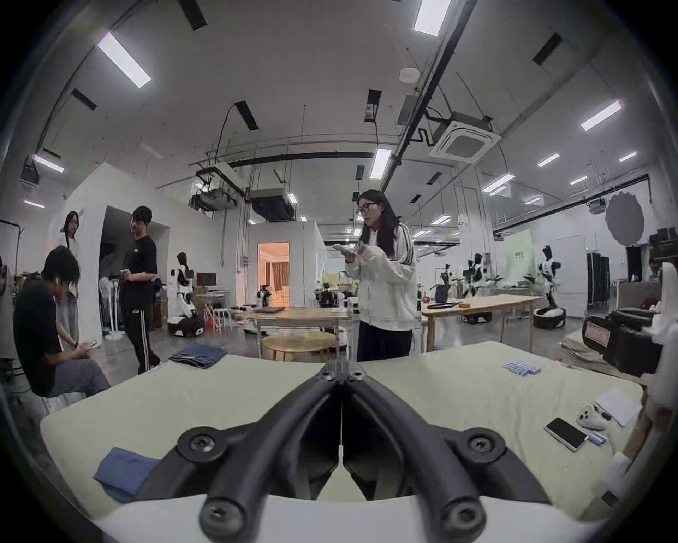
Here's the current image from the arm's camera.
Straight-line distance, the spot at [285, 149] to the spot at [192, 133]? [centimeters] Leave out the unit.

306

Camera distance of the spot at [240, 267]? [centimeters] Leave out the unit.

602

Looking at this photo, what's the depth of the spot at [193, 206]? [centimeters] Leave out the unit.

489

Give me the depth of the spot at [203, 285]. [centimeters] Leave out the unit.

461

